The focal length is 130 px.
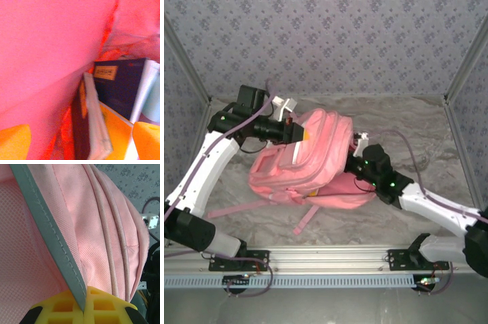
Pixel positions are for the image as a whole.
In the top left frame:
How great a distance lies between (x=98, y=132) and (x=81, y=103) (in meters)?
0.087

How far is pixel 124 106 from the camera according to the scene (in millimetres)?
205

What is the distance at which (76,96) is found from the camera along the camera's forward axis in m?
0.331

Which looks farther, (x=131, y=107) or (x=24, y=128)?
(x=131, y=107)

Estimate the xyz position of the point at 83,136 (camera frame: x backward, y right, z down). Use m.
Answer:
(-0.240, 0.007, 0.104)

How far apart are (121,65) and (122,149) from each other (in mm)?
143

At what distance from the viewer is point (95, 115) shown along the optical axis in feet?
0.748

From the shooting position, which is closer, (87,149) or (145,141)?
(145,141)

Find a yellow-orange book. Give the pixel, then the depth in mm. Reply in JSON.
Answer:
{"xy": [116, 133], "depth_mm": 186}

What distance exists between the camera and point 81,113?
0.898ft

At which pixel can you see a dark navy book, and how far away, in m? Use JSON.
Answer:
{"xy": [119, 86], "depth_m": 0.232}

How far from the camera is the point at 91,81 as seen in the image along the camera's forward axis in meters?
0.295

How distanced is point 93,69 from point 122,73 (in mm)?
107

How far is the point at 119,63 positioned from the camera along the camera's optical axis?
0.834 feet

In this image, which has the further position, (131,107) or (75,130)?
(75,130)

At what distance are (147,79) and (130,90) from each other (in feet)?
0.101

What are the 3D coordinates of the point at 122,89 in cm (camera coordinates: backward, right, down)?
(-22.2, 7.3, 1.7)

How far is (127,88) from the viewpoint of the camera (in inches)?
8.43

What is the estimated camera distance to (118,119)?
19.0 centimetres
